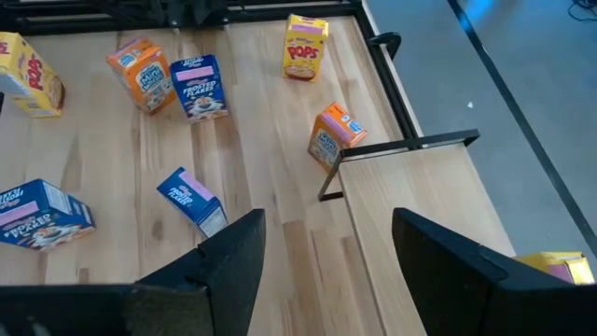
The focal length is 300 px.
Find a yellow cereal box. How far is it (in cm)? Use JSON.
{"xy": [305, 28], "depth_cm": 53.3}
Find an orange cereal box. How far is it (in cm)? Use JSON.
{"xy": [137, 62], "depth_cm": 46.6}
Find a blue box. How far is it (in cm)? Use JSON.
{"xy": [181, 189], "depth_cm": 38.9}
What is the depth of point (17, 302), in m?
0.035
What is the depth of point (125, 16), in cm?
61.6
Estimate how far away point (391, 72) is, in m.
0.661
